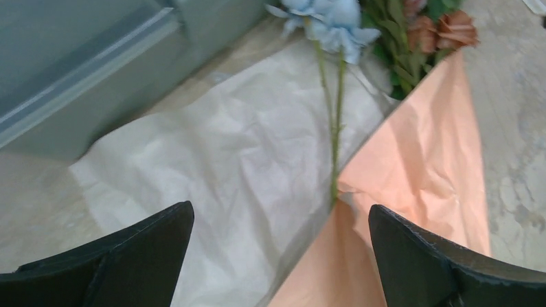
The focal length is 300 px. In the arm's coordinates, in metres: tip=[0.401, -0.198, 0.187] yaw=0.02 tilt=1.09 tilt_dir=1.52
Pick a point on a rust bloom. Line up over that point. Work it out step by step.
Rust bloom: at (457, 31)
Spot straight below the gripper: (264, 223)
Gap right in the image ≈ 0.193 m
Gap up in the image ≈ 0.196 m
Image right, in the arm's axes = (cos(yaw), sin(yaw)) = (cos(0.02), sin(0.02)) = (1.000, 0.020)
Image up, in the arm's axes = (-sin(yaw), cos(yaw)) = (-0.020, 1.000)
Move = gap right · image right + gap up · image up = 0.193 · (1.000, 0.020) + 0.196 · (-0.020, 1.000) = (0.189, 0.200) m
Goal = tip + move = (0.401, -0.198) + (0.189, 0.200) = (0.590, 0.002) m
Distance to move = √(0.189² + 0.200²) = 0.275 m
Lined up before moving (within 0.02 m)? 0.275 ≥ 0.02, so no
